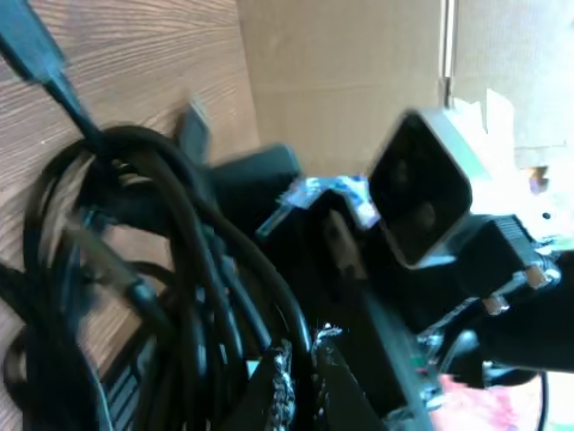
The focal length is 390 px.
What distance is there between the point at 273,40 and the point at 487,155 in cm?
82.1

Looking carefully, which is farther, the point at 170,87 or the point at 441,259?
the point at 170,87

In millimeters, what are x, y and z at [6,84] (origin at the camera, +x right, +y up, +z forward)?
(-214, 100, 309)

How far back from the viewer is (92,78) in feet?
1.310

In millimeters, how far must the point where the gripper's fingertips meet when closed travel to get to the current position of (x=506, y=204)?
72

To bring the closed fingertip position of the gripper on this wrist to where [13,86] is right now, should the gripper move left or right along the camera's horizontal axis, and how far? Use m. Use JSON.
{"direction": "left", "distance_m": 0.218}

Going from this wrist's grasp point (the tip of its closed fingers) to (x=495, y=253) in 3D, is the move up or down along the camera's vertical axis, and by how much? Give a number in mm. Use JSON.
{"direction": "up", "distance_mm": 22}

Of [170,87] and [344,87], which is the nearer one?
[170,87]

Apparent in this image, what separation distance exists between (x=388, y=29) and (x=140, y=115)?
0.575 m

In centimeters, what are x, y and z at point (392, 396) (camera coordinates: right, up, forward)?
(3.4, -5.9, 12.4)

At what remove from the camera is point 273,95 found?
0.910 metres

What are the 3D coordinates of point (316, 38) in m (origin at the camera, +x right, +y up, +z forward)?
(0.064, 0.381, 0.835)

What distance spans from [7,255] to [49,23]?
0.664 feet

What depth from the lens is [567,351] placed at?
0.516ft

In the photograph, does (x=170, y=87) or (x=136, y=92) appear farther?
(x=170, y=87)

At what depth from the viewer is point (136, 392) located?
0.413 m

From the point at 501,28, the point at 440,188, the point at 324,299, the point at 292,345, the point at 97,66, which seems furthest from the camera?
the point at 501,28

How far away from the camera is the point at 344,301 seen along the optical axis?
0.487 ft

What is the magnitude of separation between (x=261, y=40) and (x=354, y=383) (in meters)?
0.891

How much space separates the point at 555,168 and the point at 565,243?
897mm

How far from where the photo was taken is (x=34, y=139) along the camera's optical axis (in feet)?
1.084

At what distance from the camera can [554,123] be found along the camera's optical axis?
83.5 centimetres

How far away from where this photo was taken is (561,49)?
76.4 centimetres

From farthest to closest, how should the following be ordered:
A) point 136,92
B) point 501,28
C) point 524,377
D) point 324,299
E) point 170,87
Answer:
point 501,28, point 170,87, point 136,92, point 524,377, point 324,299

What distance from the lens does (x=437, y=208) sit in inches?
4.77

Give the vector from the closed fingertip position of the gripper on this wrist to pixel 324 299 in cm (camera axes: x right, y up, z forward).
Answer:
(1.0, 0.0, 6.2)

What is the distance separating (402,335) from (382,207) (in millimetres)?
48
